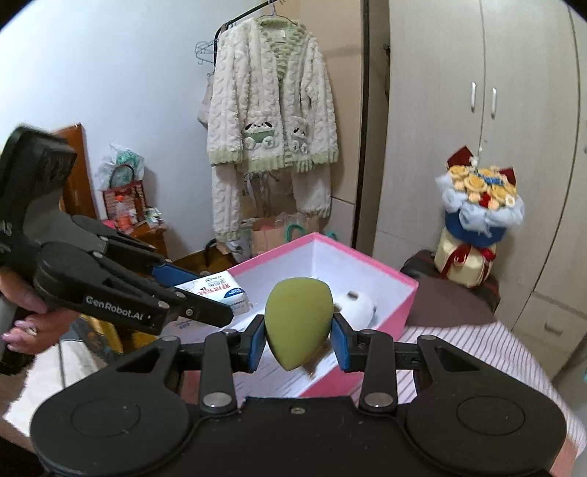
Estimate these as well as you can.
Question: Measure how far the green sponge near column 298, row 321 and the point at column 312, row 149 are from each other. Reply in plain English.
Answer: From the green sponge near column 298, row 321 to the point at column 312, row 149 it is 108.1 cm.

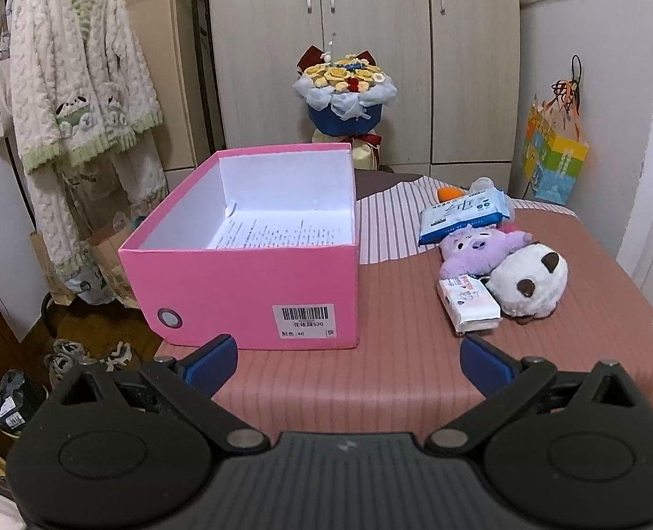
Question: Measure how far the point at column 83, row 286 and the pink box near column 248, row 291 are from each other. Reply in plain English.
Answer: From the point at column 83, row 286 to the pink box near column 248, row 291 it is 121.4 cm.

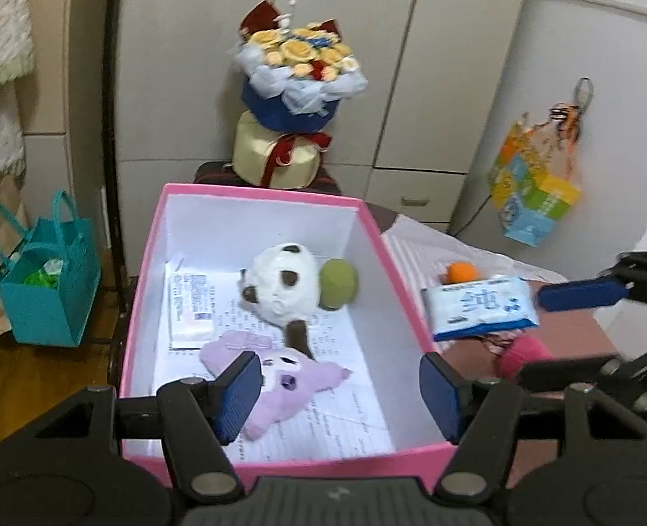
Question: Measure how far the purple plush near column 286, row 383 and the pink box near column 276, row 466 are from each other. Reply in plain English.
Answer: From the purple plush near column 286, row 383 to the pink box near column 276, row 466 it is 12.8 cm.

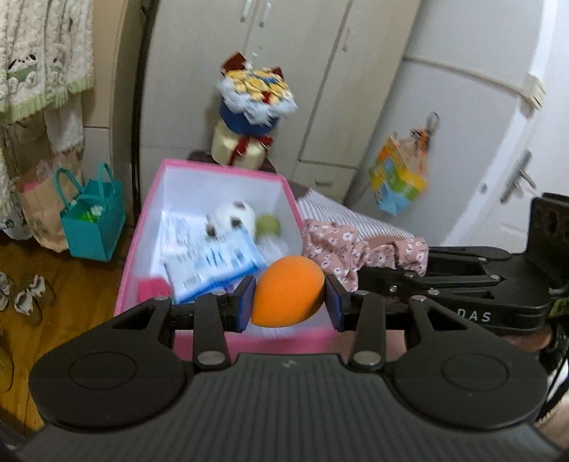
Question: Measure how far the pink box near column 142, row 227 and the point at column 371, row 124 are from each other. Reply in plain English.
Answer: From the pink box near column 142, row 227 to the point at column 371, row 124 it is 117.0 cm.

